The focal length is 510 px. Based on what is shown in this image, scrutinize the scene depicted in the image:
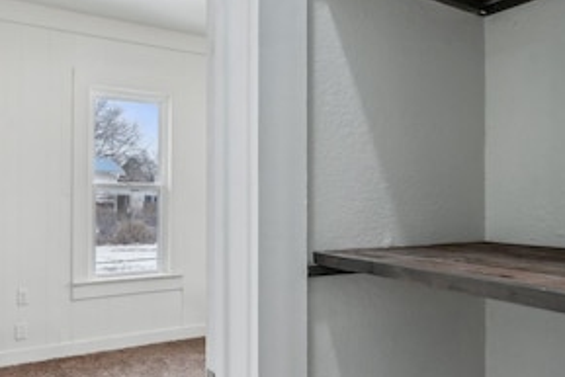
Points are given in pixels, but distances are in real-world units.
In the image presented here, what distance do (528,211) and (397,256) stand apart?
39 centimetres

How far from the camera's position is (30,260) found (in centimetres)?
332

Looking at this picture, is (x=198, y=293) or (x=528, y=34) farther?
(x=198, y=293)

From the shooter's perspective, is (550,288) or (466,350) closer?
(550,288)

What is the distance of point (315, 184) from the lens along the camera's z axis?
0.84 m

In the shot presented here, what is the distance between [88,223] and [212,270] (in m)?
3.07

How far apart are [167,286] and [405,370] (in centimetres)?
333

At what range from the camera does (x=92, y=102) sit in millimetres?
3616

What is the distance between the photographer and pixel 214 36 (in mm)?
817

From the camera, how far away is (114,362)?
11.4 feet

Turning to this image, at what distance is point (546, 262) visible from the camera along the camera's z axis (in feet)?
2.65

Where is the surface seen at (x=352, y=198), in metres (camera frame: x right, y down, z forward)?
(0.11, 0.02, 0.89)

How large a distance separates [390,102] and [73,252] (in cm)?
317

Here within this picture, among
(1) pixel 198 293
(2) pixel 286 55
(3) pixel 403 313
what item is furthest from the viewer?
(1) pixel 198 293

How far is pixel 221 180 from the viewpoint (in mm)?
793

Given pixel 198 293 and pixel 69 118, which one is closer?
pixel 69 118

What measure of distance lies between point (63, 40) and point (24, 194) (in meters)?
1.17

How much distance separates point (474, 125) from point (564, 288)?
547 millimetres

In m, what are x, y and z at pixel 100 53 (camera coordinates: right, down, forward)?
(-1.40, -1.03, 3.66)

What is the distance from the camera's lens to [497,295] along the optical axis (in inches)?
24.5

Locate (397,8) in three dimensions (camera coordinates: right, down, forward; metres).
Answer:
(0.19, -0.32, 0.96)

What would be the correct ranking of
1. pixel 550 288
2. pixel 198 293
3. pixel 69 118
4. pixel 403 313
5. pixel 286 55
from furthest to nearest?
1. pixel 198 293
2. pixel 69 118
3. pixel 403 313
4. pixel 286 55
5. pixel 550 288

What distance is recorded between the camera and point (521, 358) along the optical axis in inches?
41.0
